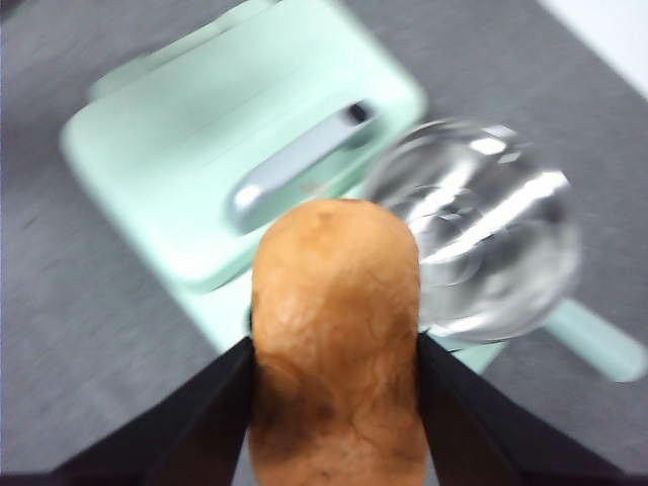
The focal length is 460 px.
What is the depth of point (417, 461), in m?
0.112
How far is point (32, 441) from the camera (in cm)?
33.7
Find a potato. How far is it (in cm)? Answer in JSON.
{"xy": [336, 344], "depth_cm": 10.9}
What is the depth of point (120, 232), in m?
0.398
